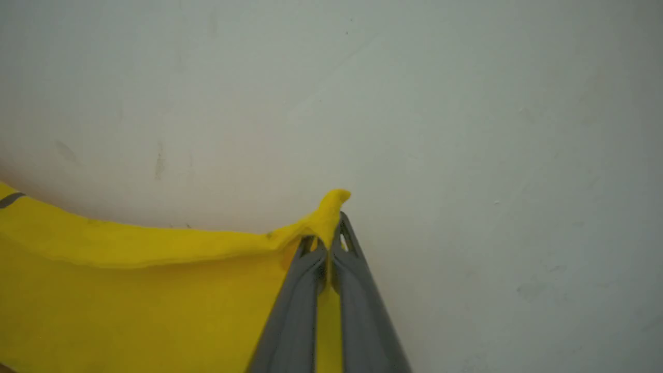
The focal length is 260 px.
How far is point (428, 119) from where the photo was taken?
5.24 inches

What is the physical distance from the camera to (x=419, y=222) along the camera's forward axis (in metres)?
0.162

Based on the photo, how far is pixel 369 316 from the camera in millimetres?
60

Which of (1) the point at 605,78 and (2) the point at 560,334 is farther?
(2) the point at 560,334

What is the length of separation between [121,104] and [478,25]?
181 mm

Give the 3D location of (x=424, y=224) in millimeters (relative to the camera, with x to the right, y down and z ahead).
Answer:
(62, 24, 163)

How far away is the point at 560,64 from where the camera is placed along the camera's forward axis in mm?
118

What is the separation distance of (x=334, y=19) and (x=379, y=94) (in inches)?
1.52

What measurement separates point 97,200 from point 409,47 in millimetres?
206

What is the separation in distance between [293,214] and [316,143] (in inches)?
1.91

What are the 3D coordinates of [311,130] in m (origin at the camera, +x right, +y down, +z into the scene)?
(-0.009, -0.029, 0.136)

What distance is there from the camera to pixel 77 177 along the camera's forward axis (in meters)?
0.154

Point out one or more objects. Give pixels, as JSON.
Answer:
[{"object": "garment", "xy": [145, 290]}]

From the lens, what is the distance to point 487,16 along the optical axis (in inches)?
4.33

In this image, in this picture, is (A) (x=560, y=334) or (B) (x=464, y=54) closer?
(B) (x=464, y=54)

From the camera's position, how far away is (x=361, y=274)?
7.2cm

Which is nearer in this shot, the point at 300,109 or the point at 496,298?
the point at 300,109

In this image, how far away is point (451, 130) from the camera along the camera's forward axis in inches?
5.36
